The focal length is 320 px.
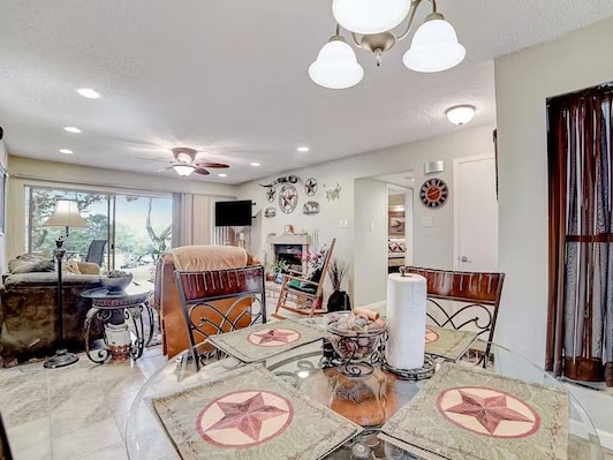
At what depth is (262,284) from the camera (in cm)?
186

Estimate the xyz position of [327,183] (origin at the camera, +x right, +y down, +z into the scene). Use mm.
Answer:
(360, -751, 5275)

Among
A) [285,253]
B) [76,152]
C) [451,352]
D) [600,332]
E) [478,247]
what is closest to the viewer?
[451,352]

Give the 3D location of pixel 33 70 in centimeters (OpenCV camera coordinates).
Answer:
(-194, -114, 245)

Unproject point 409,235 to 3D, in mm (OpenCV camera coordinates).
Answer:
(2008, 113, 6147)

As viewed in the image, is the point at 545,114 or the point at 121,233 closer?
the point at 545,114

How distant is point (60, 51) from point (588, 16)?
10.2 feet

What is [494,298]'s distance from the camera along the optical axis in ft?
5.12

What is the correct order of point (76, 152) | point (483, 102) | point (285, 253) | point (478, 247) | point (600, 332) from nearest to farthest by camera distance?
point (600, 332), point (483, 102), point (478, 247), point (76, 152), point (285, 253)

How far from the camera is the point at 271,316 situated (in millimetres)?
4640

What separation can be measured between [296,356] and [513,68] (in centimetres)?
222

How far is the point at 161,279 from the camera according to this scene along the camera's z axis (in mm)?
2729

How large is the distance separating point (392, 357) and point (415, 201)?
3.18m

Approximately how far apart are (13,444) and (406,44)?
3.20 m

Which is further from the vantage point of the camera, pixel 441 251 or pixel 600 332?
pixel 441 251

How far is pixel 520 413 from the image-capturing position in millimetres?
770

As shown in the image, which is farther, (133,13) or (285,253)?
(285,253)

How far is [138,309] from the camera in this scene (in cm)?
309

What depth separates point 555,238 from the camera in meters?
1.84

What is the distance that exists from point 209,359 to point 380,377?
75 cm

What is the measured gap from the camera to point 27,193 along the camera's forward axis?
5.47m

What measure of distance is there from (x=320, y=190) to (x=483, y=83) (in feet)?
10.5

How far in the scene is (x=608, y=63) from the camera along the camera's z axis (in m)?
1.66
